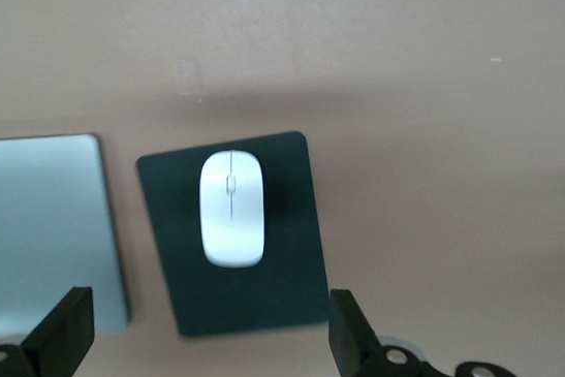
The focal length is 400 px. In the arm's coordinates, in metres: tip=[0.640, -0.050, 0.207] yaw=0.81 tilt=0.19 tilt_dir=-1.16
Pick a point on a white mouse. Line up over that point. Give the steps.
White mouse: at (230, 178)
Going straight down, the gripper lands at: (243, 154)
Error right in the picture ≈ -0.011 m
Error up in the picture ≈ -0.019 m
Picture right, in the arm's axes = (cos(yaw), sin(yaw)) = (cos(0.81), sin(0.81)) = (0.689, 0.724)
Picture up, in the arm's axes = (-sin(yaw), cos(yaw)) = (-0.724, 0.689)
Move = error right · picture right + error up · picture up = -0.011 · (0.689, 0.724) + (-0.019) · (-0.724, 0.689) = (0.006, -0.021) m
New position = tip + move = (0.640, -0.050) + (0.006, -0.021) = (0.646, -0.071) m
Length of the move = √(0.006² + (-0.021)²) = 0.022 m
Lined up before moving (within 0.02 m)? 0.022 ≥ 0.02, so no
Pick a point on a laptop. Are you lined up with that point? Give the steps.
Laptop: at (8, 224)
Going straight down, the gripper lands at: (243, 154)
Error right in the picture ≈ -0.232 m
Error up in the picture ≈ -0.071 m
Picture right, in the arm's axes = (cos(yaw), sin(yaw)) = (cos(0.81), sin(0.81)) = (0.689, 0.724)
Picture up, in the arm's axes = (-sin(yaw), cos(yaw)) = (-0.724, 0.689)
Move = error right · picture right + error up · picture up = -0.232 · (0.689, 0.724) + (-0.071) · (-0.724, 0.689) = (-0.108, -0.217) m
New position = tip + move = (0.640, -0.050) + (-0.108, -0.217) = (0.532, -0.267) m
Length of the move = √((-0.108)² + (-0.217)²) = 0.242 m
Lined up (within 0.02 m)? 0.242 ≥ 0.02, so no
